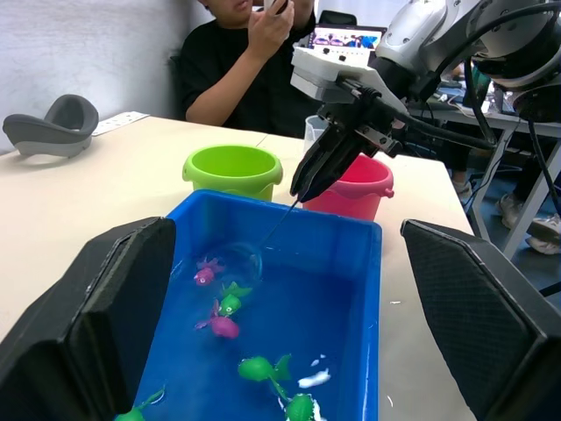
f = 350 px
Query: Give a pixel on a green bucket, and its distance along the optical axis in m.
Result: (x=232, y=169), 0.474 m
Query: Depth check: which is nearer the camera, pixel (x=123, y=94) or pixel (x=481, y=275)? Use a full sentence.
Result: Checking pixel (x=123, y=94) against pixel (x=481, y=275), the one with less depth is pixel (x=481, y=275).
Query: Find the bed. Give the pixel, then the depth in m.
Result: No bed in view, so I can't say.
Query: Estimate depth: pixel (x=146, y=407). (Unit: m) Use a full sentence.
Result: In this image, the depth of pixel (x=146, y=407) is roughly 0.224 m.
